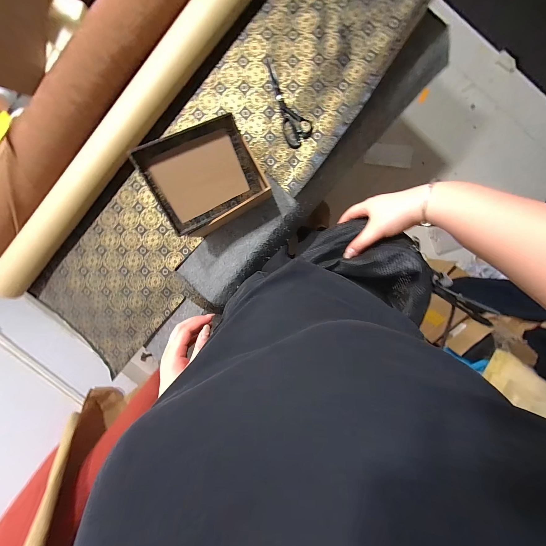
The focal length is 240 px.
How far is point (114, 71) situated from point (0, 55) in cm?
23.9

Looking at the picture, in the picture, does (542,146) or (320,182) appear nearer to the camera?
(320,182)

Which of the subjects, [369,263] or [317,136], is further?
[317,136]

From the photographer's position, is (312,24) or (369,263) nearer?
(369,263)

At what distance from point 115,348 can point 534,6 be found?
228.0 centimetres

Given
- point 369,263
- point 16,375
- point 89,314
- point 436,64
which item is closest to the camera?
point 369,263

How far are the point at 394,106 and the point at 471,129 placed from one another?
0.990 m

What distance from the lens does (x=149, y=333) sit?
0.796 meters

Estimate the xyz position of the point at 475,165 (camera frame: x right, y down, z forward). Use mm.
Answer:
(1142, -609, 1349)

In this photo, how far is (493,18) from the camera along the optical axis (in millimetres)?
1223

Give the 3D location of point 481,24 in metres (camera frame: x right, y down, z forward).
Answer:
(1.112, -1.329, 1.277)

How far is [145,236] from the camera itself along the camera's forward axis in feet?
2.473

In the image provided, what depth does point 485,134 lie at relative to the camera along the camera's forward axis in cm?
128.6

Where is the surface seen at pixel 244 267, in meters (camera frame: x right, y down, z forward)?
(-0.090, -0.017, 0.760)

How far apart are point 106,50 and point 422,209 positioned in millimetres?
814

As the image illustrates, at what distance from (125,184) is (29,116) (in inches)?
9.53

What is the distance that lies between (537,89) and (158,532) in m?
2.056

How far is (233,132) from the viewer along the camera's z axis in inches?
23.47

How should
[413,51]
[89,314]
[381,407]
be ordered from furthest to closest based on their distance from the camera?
[89,314] > [413,51] > [381,407]

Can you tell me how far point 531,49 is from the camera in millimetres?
1167

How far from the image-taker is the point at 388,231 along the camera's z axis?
0.348 metres

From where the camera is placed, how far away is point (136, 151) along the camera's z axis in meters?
0.517

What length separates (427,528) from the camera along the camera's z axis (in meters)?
0.100
